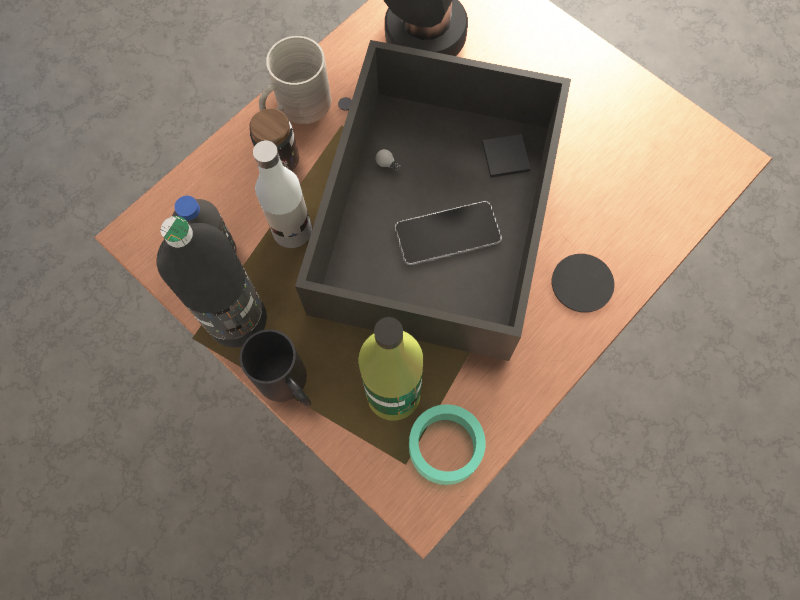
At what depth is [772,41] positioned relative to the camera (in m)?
2.03

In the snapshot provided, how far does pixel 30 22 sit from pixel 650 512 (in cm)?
203.2

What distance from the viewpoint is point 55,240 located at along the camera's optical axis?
1.86 m

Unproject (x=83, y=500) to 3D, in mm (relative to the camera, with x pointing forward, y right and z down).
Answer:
(1651, -693, 439)

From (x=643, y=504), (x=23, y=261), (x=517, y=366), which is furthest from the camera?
(x=23, y=261)

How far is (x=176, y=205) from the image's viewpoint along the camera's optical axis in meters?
0.99

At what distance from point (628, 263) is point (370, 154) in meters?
0.43

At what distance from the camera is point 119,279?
1.82 m

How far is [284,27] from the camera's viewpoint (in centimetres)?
206.4

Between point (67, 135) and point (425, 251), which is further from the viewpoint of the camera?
point (67, 135)

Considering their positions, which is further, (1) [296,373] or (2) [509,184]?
(2) [509,184]

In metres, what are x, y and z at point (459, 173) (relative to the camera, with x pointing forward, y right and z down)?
(1.172, 0.092, -0.197)

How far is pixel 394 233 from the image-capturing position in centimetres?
113.9

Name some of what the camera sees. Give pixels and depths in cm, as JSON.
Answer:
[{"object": "bottle", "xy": [281, 198], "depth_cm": 99.6}, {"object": "mug", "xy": [272, 363], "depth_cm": 107.2}]

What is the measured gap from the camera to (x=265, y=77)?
79.15 inches

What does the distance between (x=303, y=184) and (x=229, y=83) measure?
97.2 centimetres

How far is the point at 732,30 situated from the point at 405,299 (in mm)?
1491

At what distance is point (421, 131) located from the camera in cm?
119.7
